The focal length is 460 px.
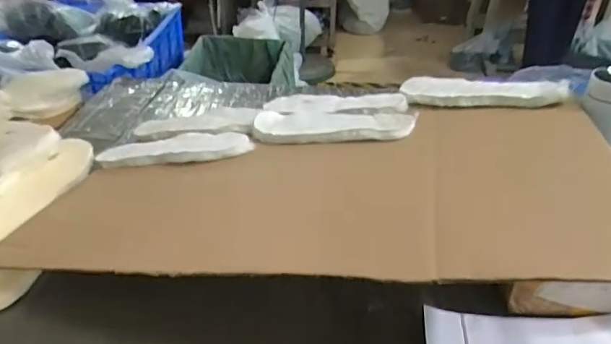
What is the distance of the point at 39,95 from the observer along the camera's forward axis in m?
1.04

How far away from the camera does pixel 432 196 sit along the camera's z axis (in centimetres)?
55.0

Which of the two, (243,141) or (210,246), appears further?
(243,141)

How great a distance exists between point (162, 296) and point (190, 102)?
58.0 centimetres

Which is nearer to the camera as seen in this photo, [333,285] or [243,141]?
[333,285]

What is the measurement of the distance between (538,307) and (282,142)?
0.44 meters

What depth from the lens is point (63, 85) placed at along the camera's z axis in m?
1.08

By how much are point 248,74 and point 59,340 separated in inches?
53.09

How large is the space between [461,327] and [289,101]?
0.52 meters

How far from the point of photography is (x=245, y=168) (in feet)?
2.30

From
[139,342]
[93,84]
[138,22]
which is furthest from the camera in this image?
[138,22]

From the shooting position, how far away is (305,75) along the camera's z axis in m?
2.85

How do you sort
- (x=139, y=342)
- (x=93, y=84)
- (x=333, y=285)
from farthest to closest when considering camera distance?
(x=93, y=84), (x=333, y=285), (x=139, y=342)

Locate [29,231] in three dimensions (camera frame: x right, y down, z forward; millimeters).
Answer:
(-380, 82, 640)

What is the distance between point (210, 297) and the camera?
1.951 ft

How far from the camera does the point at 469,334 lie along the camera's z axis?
567 millimetres

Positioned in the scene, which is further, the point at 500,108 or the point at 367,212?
the point at 500,108

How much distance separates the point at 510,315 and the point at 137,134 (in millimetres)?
709

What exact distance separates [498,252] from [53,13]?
140.6 cm

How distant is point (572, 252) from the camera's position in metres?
0.45

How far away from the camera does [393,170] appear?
62.3cm

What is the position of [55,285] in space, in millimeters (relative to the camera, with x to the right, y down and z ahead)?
(-327, 149, 608)

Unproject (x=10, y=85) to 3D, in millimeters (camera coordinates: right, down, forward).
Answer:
(-639, -187, 1006)
